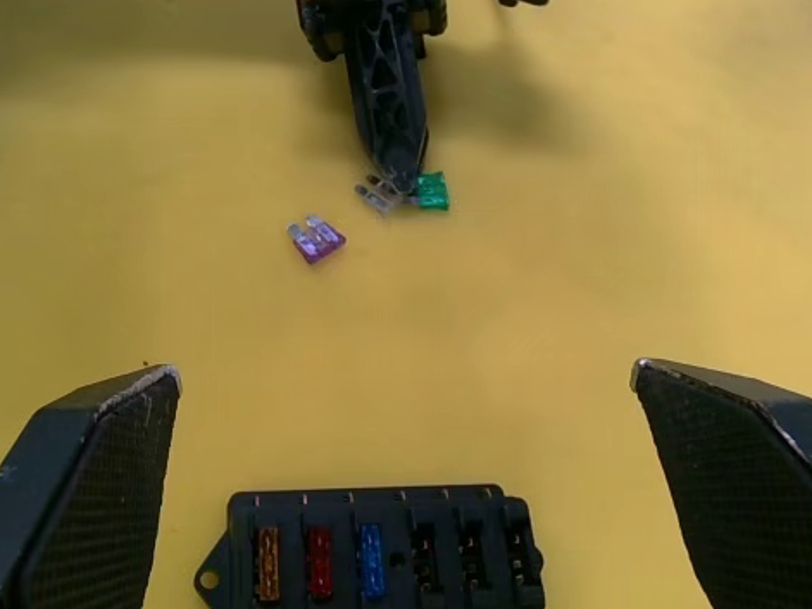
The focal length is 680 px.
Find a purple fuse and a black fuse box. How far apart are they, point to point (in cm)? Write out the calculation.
Purple fuse: at (316, 237), depth ≈ 27.5 cm
Black fuse box: at (383, 580), depth ≈ 19.3 cm
Difference across the image ≈ 11.0 cm
Depth difference = 27.5 − 19.3 = 8.2 cm
Total distance = √(difference across the image² + depth difference²) = √(11.0² + 8.2²) = 13.7 cm
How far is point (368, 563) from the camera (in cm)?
19.3
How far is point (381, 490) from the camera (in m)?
0.221
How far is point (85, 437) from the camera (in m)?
0.071
